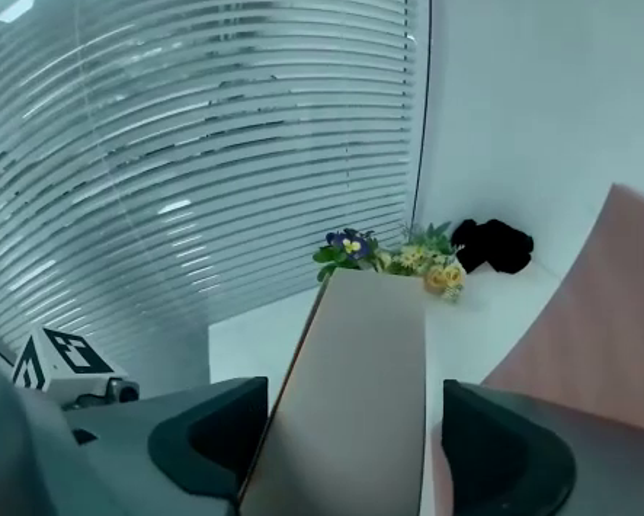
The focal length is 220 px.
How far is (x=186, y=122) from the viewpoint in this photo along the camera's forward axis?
0.908 ft

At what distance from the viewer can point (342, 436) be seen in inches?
2.44

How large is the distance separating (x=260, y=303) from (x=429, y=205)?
0.447 metres

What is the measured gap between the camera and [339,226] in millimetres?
471

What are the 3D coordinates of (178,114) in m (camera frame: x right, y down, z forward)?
(-0.211, -0.206, 0.266)

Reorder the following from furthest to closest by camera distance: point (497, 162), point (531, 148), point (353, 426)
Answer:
point (497, 162)
point (531, 148)
point (353, 426)

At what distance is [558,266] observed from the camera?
1.243 feet

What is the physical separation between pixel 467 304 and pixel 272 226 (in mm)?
419

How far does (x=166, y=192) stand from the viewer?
12.31 inches

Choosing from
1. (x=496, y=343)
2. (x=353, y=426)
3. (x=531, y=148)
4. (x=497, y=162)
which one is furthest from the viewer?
(x=497, y=162)

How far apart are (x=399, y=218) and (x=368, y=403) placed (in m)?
0.504

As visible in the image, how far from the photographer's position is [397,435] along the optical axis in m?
0.060

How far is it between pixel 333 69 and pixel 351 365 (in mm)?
424

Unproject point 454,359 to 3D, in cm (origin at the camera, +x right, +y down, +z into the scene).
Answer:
(21.5, 16.8, 29.9)

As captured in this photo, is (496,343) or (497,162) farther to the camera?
(497,162)

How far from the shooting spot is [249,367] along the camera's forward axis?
34.4cm

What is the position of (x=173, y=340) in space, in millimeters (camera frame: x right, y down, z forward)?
(-342, 181, 443)

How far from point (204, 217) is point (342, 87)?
32.0cm

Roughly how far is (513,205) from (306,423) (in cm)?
70.0

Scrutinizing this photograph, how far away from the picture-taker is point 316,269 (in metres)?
0.502

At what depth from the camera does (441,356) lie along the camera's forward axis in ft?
1.013

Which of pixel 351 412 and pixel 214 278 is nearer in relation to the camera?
pixel 351 412
